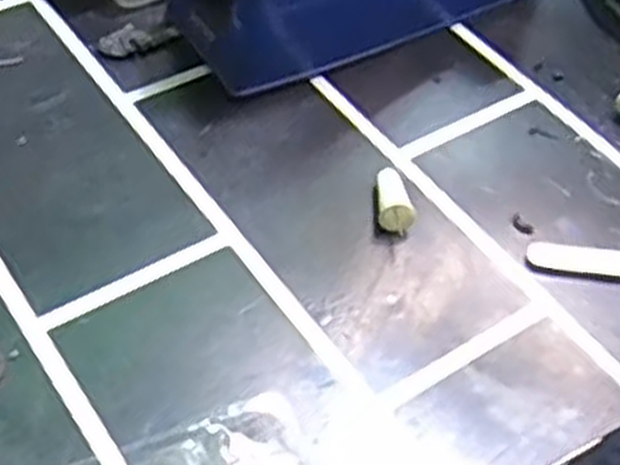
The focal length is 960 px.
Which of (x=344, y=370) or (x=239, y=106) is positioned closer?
(x=344, y=370)

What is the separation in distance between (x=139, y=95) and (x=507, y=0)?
16.5cm

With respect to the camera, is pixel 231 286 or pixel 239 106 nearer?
pixel 231 286

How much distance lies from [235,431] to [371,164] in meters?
0.12

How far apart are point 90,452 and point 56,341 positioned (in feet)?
0.13

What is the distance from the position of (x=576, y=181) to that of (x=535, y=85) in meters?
0.05

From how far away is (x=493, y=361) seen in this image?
294 mm

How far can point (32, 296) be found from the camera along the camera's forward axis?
29.0 centimetres

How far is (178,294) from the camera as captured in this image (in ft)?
0.98

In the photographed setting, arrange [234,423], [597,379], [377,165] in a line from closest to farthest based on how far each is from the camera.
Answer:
[234,423], [597,379], [377,165]

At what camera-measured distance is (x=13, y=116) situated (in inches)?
13.41

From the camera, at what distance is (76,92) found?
35.2cm

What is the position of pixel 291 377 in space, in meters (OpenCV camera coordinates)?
(-0.005, 0.042, 0.280)

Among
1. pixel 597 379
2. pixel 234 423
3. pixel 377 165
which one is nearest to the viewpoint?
pixel 234 423

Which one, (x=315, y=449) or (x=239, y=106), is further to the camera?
(x=239, y=106)

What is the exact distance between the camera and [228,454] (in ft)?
0.84

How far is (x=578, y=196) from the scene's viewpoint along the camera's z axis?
342mm

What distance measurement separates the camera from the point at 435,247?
319 millimetres

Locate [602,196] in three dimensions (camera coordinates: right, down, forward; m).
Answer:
(0.103, -0.013, 0.345)

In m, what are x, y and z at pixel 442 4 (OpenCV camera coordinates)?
(0.054, -0.094, 0.394)

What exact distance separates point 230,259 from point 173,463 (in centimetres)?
7.4

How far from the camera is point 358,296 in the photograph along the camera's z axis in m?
0.30
